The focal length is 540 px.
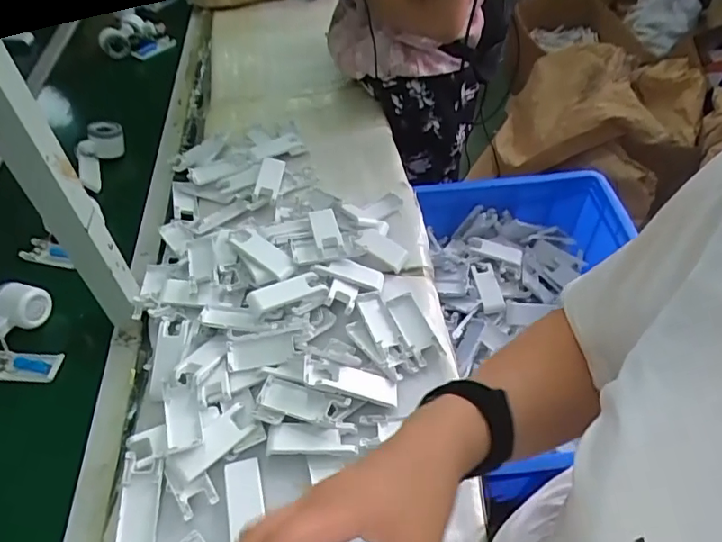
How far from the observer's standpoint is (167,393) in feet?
2.072

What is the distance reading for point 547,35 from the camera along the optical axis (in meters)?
2.056

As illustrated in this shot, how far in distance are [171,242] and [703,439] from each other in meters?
0.723

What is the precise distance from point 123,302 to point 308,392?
0.269m

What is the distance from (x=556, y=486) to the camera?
0.493 meters

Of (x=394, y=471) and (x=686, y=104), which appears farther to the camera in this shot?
(x=686, y=104)

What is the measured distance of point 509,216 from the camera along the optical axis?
1044 millimetres

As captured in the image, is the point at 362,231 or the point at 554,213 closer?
the point at 362,231

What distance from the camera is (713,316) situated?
0.238 metres

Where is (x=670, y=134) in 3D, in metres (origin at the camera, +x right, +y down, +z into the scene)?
(0.905, -0.399, 1.580)

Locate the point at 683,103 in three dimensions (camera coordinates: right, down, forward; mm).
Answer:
(974, -507, 1630)

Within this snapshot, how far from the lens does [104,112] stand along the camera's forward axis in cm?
144.3

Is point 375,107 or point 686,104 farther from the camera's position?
point 686,104

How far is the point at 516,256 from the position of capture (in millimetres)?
1019

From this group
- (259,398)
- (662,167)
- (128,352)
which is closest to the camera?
(259,398)

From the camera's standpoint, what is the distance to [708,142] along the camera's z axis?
1.454 m

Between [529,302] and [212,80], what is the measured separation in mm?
755

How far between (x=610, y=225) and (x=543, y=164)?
85.1 cm

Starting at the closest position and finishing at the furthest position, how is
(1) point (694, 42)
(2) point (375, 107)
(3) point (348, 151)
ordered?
1. (3) point (348, 151)
2. (2) point (375, 107)
3. (1) point (694, 42)

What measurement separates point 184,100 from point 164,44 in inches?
7.04

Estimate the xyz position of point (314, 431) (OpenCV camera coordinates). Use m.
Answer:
(-0.053, 0.185, 0.623)

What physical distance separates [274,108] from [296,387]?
0.565m

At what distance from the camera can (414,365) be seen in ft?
2.258
